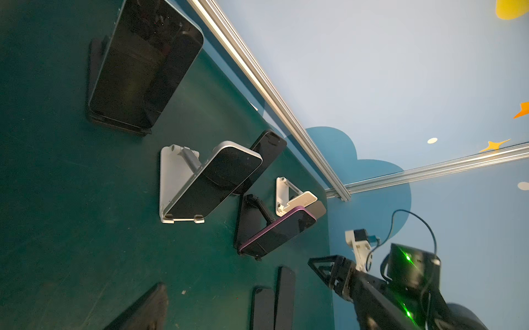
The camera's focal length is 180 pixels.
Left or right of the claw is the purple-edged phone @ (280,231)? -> For alignment with the purple-edged phone @ (280,231), the direction of travel is right.
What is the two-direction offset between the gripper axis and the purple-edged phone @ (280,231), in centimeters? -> The sideways and vertical offset from the gripper's axis to the purple-edged phone @ (280,231) is 3.8 cm to the right and 13.8 cm down.
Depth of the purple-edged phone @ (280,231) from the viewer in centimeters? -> The camera is separated from the purple-edged phone @ (280,231) by 33.5 cm.
